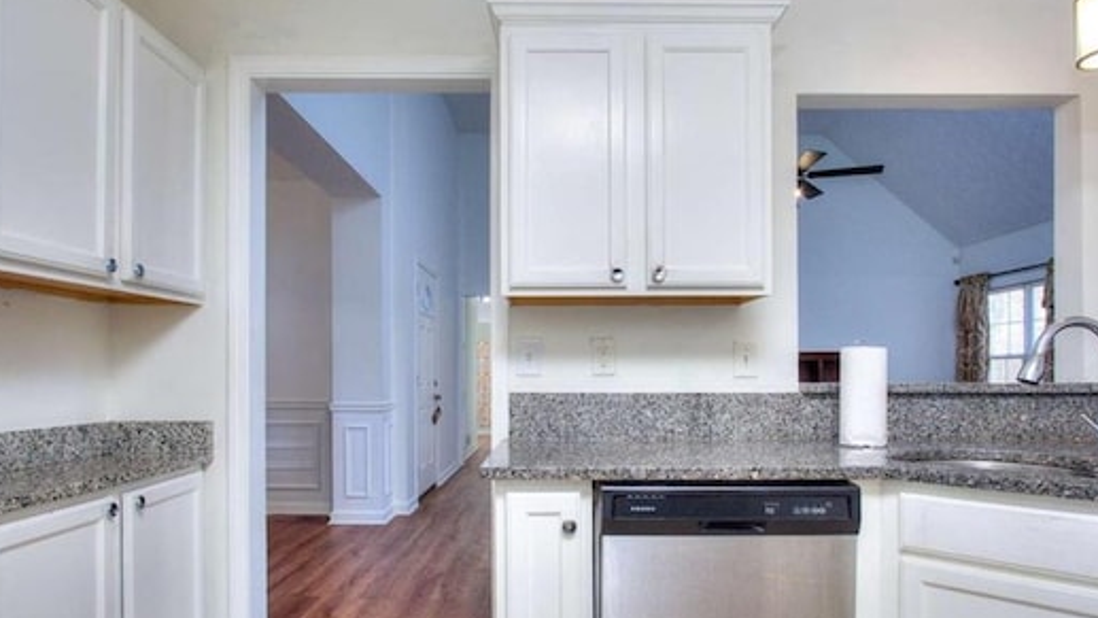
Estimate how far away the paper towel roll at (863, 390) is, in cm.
181.1
